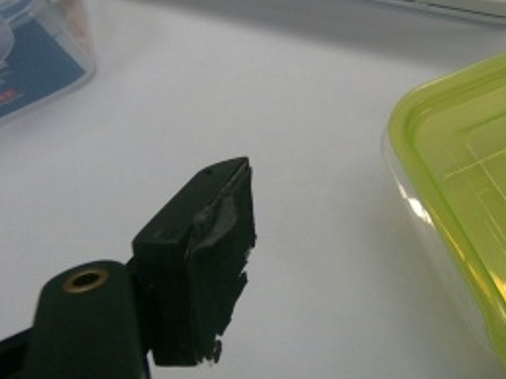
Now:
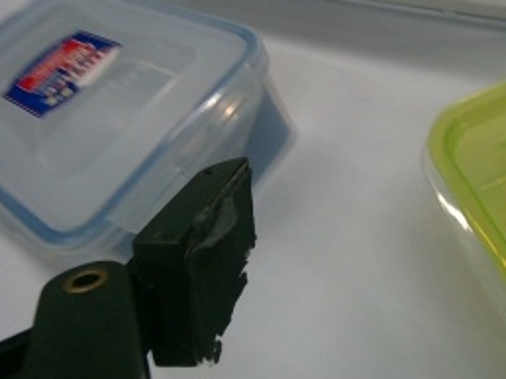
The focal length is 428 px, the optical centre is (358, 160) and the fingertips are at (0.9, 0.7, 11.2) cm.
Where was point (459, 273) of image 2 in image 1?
[417, 263]
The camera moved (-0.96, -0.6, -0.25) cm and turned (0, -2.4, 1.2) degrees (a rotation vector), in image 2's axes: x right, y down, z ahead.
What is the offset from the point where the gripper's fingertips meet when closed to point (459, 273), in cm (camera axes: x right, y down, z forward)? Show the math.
Match in image 1: (417, 263)
Lens distortion: small
Without the rotation = (417, 263) rotated by (0, 2.4, -1.2) degrees = (438, 262)
Disparity in x = 438 - 459 = -21 px
Pixels from centre = 438 - 358 = 80 px
Depth = (focal length * move right - pixels from centre * move ahead) / disparity = (428 * (-0.96) - 80 * (-0.25)) / (-21) = (-410.88 - (-20)) / (-21) = -390.88 / (-21) = 18.6 cm
Right of the camera = (x - centre x) * depth / focal length = (459 - 358) * 18.6 / 428 = 4.4 cm
Down from the camera = (y - centre y) * depth / focal length = (273 - 160) * 18.6 / 428 = 4.9 cm
Offset = (right, down, depth) - fingertips = (4.4, 4.9, 18.6) - (0.9, 0.7, 11.2) = (3.5, 4.2, 7.4) cm
Between the fingers? no
